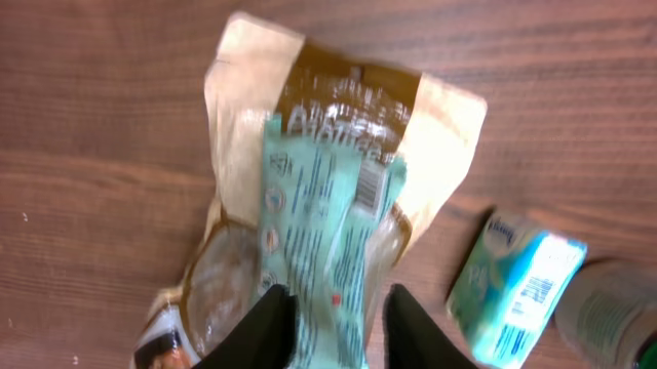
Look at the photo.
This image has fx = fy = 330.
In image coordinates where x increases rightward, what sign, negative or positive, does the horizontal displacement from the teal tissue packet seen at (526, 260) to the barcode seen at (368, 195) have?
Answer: Negative.
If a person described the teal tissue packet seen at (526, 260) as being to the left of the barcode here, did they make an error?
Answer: Yes.
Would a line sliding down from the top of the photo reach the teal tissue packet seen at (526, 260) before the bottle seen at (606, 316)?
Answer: Yes.
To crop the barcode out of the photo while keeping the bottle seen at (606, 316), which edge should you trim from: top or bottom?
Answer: Top.
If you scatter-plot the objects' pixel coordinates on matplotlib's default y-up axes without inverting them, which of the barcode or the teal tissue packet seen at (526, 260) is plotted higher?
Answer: The teal tissue packet.
